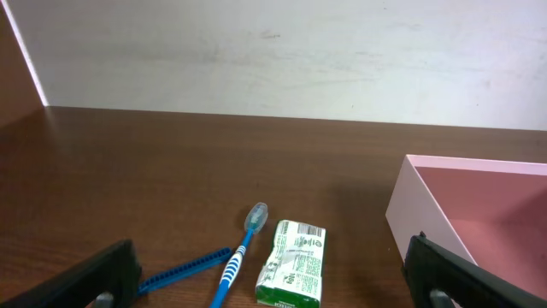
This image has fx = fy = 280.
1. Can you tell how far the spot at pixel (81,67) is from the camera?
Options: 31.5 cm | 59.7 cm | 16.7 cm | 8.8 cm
59.7 cm
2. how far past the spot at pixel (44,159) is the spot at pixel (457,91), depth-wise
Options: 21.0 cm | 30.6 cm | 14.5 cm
14.5 cm
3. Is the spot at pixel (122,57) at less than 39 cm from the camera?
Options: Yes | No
No
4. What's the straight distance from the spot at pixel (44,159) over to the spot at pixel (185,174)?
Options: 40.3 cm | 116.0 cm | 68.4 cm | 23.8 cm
23.8 cm
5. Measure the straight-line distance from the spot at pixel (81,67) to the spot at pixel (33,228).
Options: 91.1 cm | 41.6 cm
41.6 cm
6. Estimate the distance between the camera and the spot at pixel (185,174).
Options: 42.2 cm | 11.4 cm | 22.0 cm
42.2 cm
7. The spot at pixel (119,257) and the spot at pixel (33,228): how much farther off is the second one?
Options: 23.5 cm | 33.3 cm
23.5 cm
